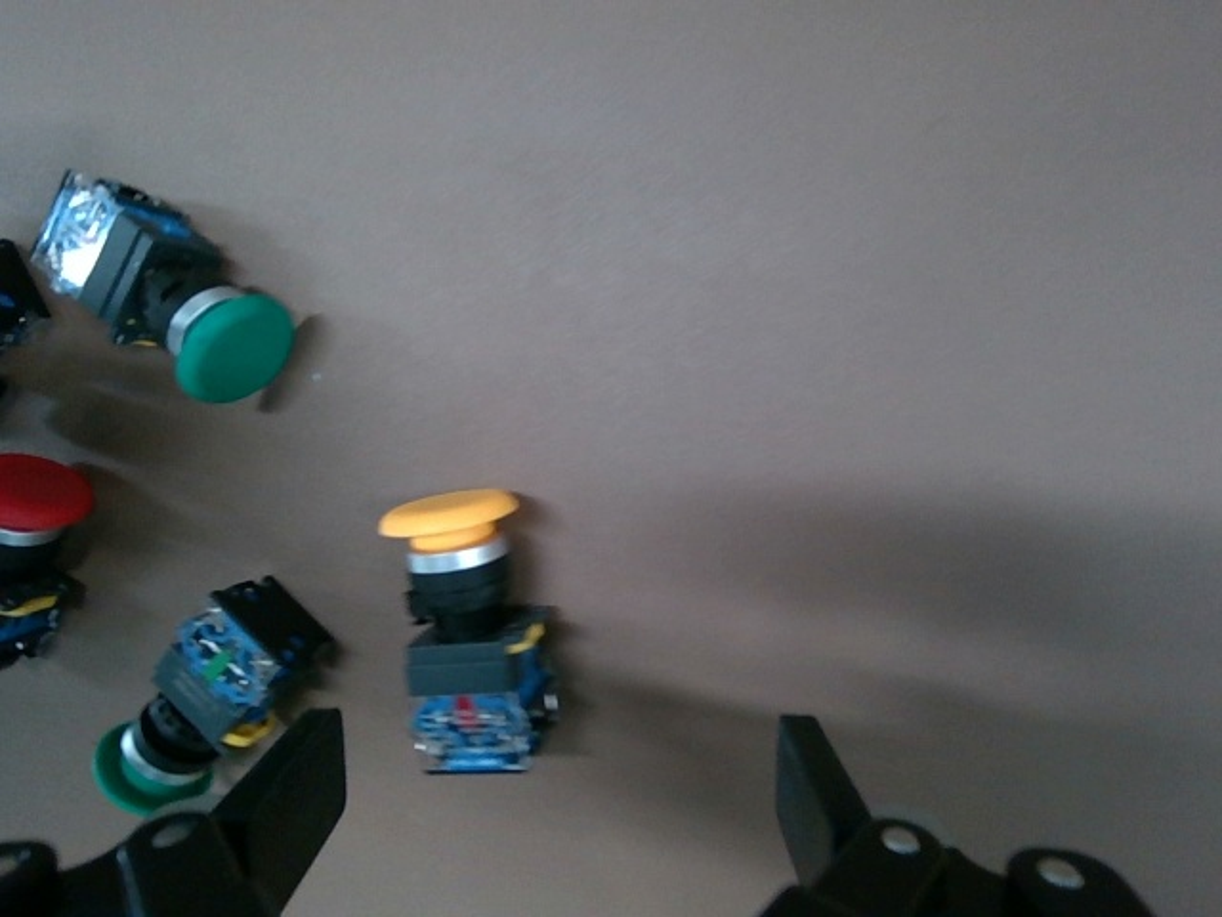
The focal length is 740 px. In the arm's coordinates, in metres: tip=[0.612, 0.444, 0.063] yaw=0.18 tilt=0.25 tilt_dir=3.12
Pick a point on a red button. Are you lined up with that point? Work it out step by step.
Red button: at (44, 495)
Going straight down, the gripper lands at: (630, 643)
Error right in the image ≈ -0.192 m
Error up in the image ≈ 0.045 m
Image right, in the arm's axes = (cos(yaw), sin(yaw)) = (cos(0.18), sin(0.18)) = (0.984, 0.179)
Image up, in the arm's axes = (-sin(yaw), cos(yaw)) = (-0.179, 0.984)
Move = error right · image right + error up · image up = -0.192 · (0.984, 0.179) + 0.045 · (-0.179, 0.984) = (-0.197, 0.010) m
New position = tip + move = (0.612, 0.444) + (-0.197, 0.010) = (0.415, 0.454) m
Distance to move = √((-0.197)² + 0.010²) = 0.197 m
Lined up (within 0.02 m)? 0.197 ≥ 0.02, so no
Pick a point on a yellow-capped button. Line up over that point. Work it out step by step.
Yellow-capped button: at (455, 520)
Going straight down, the gripper lands at: (630, 643)
Error right in the image ≈ -0.042 m
Error up in the image ≈ 0.041 m
Image right, in the arm's axes = (cos(yaw), sin(yaw)) = (cos(0.18), sin(0.18)) = (0.984, 0.179)
Image up, in the arm's axes = (-sin(yaw), cos(yaw)) = (-0.179, 0.984)
Move = error right · image right + error up · image up = -0.042 · (0.984, 0.179) + 0.041 · (-0.179, 0.984) = (-0.049, 0.033) m
New position = tip + move = (0.612, 0.444) + (-0.049, 0.033) = (0.563, 0.477) m
Distance to move = √((-0.049)² + 0.033²) = 0.059 m
Lined up already (within 0.02 m)? 0.059 ≥ 0.02, so no
